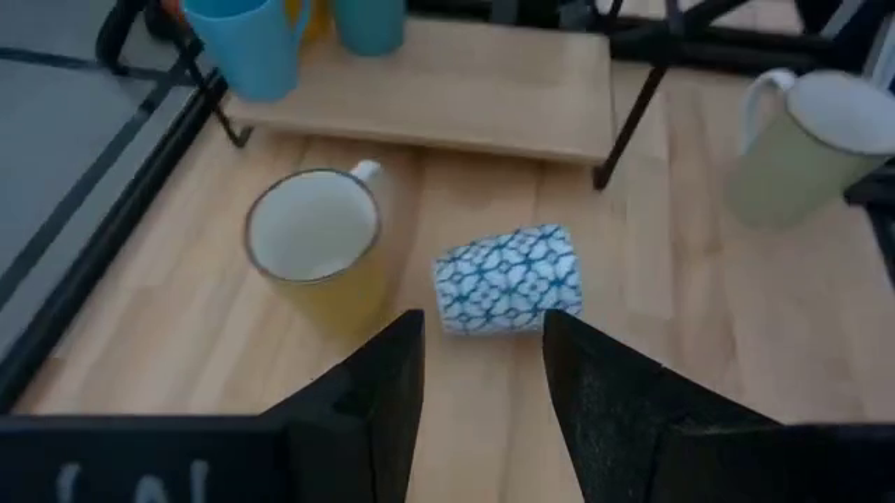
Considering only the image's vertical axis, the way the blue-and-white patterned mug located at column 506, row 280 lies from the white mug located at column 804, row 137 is down.
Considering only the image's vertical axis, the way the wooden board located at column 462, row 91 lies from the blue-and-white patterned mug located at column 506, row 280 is up.
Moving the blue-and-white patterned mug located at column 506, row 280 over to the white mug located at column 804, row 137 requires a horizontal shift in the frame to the right.
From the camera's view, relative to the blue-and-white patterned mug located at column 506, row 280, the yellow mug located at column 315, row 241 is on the left.
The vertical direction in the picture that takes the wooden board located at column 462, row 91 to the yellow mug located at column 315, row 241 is down.
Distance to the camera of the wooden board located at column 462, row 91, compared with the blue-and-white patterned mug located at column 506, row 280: farther.
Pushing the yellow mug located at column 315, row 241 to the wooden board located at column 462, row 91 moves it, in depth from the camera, farther
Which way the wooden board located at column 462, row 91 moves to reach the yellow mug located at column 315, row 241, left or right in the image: left.
